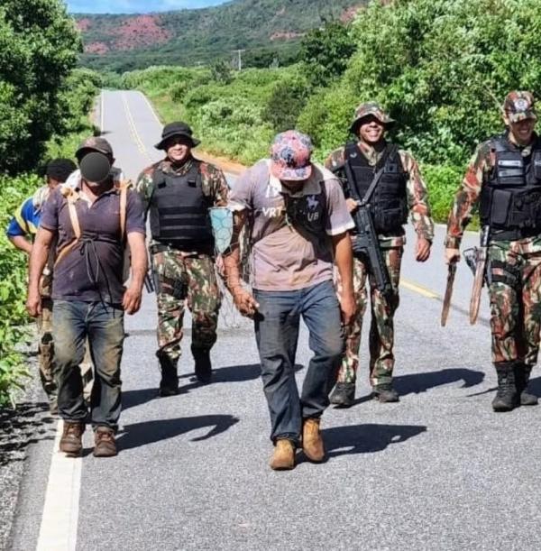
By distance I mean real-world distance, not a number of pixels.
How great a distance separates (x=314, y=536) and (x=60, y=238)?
2349mm

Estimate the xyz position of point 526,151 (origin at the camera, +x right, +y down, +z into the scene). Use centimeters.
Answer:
(153, -74, 719)

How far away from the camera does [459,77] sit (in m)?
27.6

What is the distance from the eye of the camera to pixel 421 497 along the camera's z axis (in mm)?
5441

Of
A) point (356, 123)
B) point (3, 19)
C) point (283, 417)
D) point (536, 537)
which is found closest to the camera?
point (536, 537)

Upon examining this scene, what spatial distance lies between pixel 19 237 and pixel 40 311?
1632mm

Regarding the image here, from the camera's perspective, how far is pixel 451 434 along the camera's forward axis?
263 inches

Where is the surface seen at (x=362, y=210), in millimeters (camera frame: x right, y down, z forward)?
(575, -404, 7488)

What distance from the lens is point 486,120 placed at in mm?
26484

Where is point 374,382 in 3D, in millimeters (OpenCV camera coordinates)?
(671, 692, 7762)

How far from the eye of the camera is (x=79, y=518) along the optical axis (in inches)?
208

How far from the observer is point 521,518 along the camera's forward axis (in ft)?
16.8

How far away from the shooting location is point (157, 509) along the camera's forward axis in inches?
211

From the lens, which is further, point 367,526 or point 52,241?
point 52,241

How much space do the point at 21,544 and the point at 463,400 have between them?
3506 mm

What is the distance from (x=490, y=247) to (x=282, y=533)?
2.99m

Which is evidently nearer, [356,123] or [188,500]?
[188,500]

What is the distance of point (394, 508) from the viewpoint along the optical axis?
5.29 m

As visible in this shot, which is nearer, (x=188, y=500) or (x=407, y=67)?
(x=188, y=500)

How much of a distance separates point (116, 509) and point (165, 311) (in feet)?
9.90

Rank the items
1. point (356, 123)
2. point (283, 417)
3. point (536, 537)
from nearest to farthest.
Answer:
1. point (536, 537)
2. point (283, 417)
3. point (356, 123)

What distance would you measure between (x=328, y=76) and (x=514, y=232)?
61.9 metres

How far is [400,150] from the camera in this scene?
25.3 ft
